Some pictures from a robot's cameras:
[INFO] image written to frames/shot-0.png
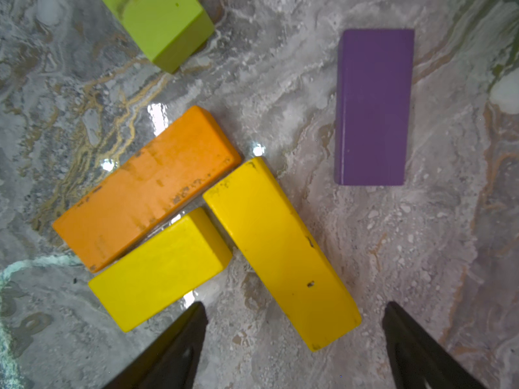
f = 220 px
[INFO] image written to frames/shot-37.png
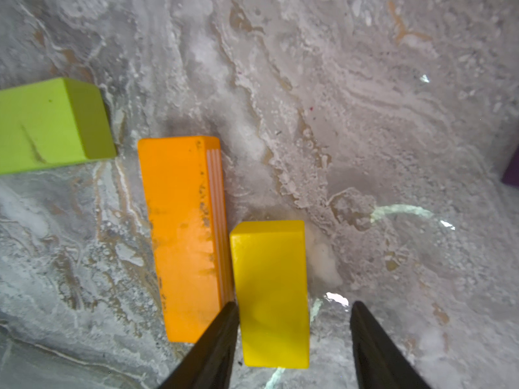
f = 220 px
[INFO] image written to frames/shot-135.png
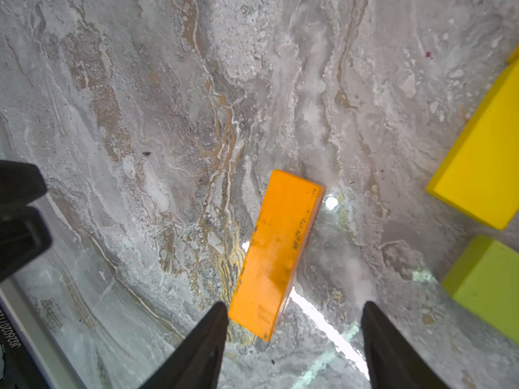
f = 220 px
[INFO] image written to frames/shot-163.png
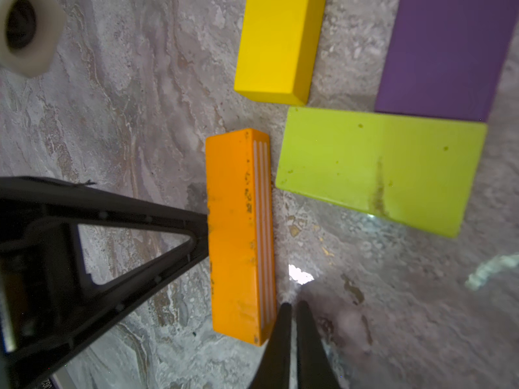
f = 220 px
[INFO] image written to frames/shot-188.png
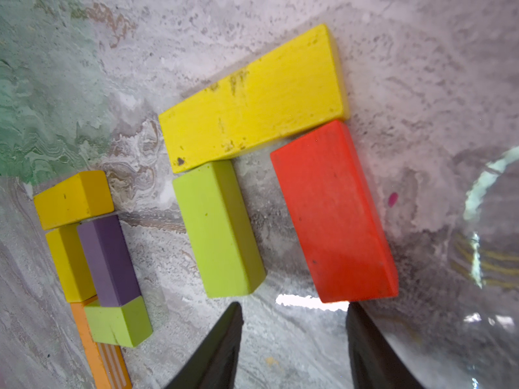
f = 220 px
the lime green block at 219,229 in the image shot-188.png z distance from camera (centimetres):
10.3
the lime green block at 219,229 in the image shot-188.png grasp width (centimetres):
3.3
